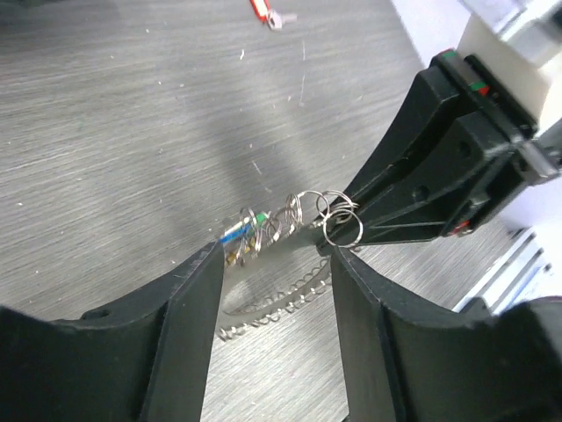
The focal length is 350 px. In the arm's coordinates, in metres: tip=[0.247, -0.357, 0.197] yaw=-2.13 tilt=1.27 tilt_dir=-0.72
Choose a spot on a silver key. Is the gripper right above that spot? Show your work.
Silver key: pixel (276, 21)
Spot straight below the gripper: (231, 270)
Offset right in the image ≈ 0.079 m
Offset up in the image ≈ 0.337 m
Image right, in the arm's axes = (cos(yaw), sin(yaw)) = (cos(-2.13), sin(-2.13)) = (-0.531, -0.848)
Image up, in the arm's axes = (-sin(yaw), cos(yaw)) = (0.848, -0.531)
Move = offset right × image right + offset up × image up = 0.079 × (-0.531, -0.848) + 0.337 × (0.848, -0.531) = (0.244, -0.246) m
Target = tip + move = (0.247, -0.357) + (0.244, -0.246) = (0.491, -0.603) m
Distance to move = √(0.244² + (-0.246)²) = 0.346 m
Lined up (within 0.02 m)? 0.346 ≥ 0.02, so no
